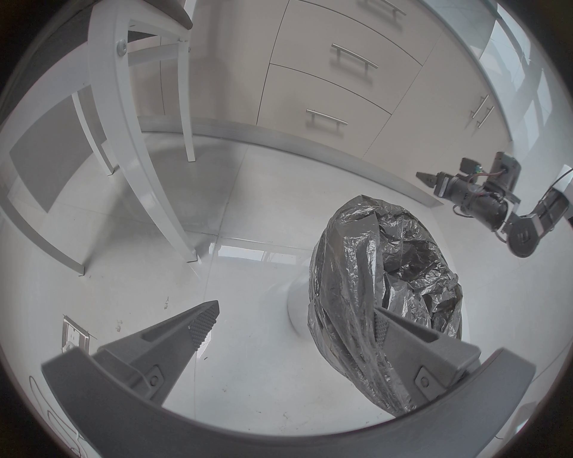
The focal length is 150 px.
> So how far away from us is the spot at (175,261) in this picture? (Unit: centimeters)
Roughly 30.6 centimeters.
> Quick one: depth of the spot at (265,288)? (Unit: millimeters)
It's 336 millimeters away.
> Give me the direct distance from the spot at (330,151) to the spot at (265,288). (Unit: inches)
They're about 24.5 inches apart.
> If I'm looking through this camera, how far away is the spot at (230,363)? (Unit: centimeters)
I'd say 23.3 centimeters.
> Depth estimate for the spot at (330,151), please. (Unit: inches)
Close to 25.0 inches.
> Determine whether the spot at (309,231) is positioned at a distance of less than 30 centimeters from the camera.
No
